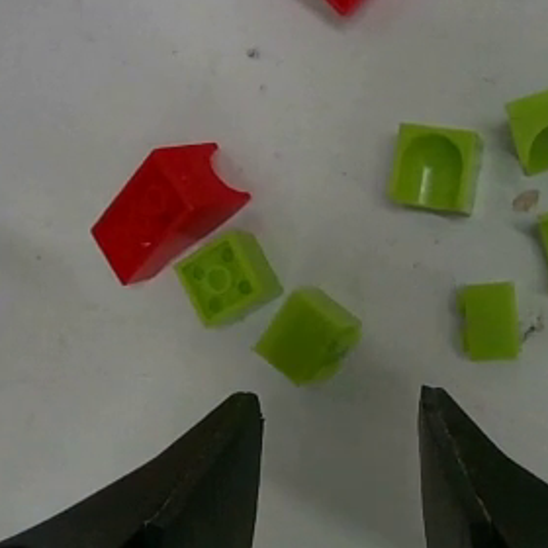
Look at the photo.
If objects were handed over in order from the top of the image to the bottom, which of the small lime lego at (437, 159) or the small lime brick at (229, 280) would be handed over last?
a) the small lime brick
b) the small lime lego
a
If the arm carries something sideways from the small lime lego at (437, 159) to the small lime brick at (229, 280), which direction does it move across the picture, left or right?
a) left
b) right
a
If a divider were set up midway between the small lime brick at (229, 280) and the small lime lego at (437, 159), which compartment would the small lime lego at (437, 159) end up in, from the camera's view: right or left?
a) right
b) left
a
